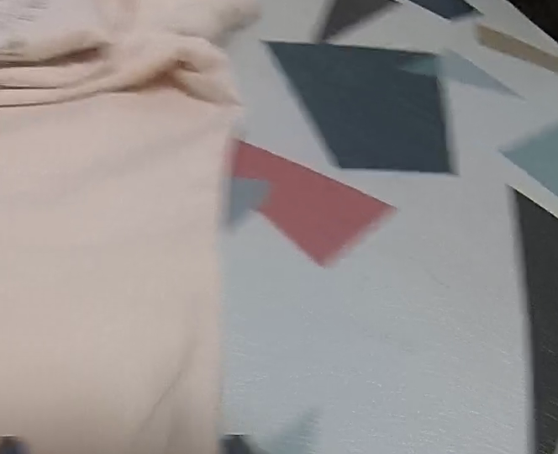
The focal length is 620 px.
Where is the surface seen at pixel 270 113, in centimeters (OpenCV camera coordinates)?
(-0.3, -5.7, 31.2)

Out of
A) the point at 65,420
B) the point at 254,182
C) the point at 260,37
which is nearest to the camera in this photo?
the point at 65,420

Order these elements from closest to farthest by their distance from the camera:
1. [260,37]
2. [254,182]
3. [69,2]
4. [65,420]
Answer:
1. [65,420]
2. [254,182]
3. [69,2]
4. [260,37]

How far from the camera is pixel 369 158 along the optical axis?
291 mm

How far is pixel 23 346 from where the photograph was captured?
177 millimetres

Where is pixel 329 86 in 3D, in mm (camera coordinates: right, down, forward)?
(30, -78, 344)

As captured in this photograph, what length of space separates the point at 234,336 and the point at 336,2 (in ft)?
1.114

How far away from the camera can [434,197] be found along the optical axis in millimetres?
275

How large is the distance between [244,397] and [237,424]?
0.010 m

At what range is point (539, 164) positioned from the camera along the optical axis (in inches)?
12.47

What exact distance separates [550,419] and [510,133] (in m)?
0.191

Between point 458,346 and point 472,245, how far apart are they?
59 millimetres

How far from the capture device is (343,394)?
0.606 ft

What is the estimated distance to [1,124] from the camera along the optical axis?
0.267 m

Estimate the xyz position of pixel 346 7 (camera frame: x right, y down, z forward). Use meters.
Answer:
(0.057, -0.163, 0.453)

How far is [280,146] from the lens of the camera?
28.8 centimetres

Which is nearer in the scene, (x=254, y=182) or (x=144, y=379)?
(x=144, y=379)

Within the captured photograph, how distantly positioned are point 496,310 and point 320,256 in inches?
2.75

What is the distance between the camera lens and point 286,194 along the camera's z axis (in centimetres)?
26.0

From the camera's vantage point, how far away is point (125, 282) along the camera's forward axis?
0.669 feet

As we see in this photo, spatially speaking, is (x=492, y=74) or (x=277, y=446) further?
(x=492, y=74)

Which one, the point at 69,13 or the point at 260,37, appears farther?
the point at 260,37

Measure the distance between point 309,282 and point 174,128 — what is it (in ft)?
0.340
